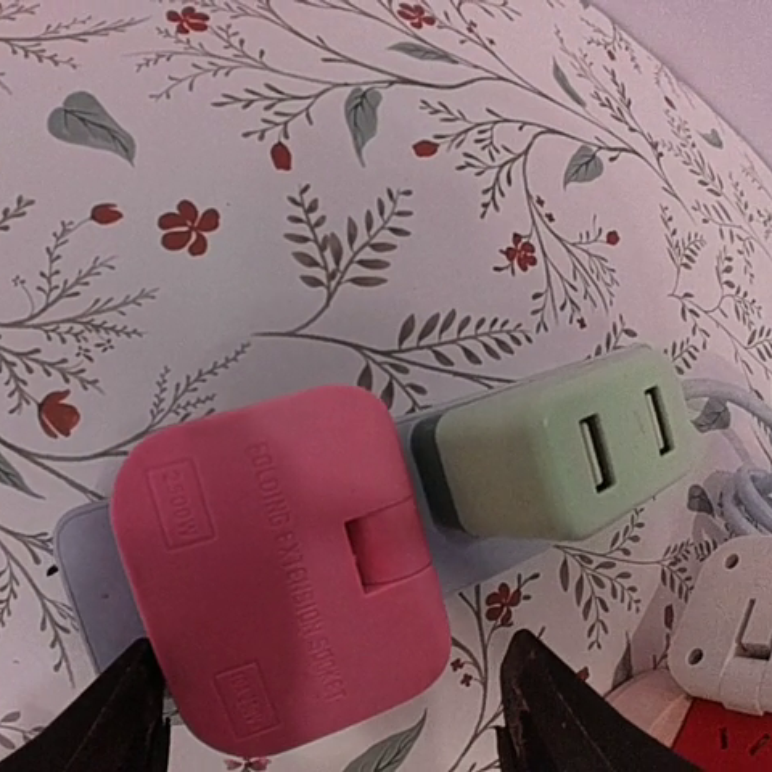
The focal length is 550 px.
**If detections are sorted by top-left-origin y in ascending order, which comes first, the white plug @ (758, 631) or the green charger @ (550, 457)?
Options: the white plug | the green charger**
the green charger

**Which side of the white plug @ (758, 631), right or left from the camera's view, can a gripper come in from sideways with no risk of bumping the green charger @ (550, 457)?
Options: left | right**
right

**If you cut the photo vertically between the green charger @ (550, 457) and the white plug @ (758, 631), would the white plug @ (758, 631) be on the right-hand piece?
Options: yes | no**
yes

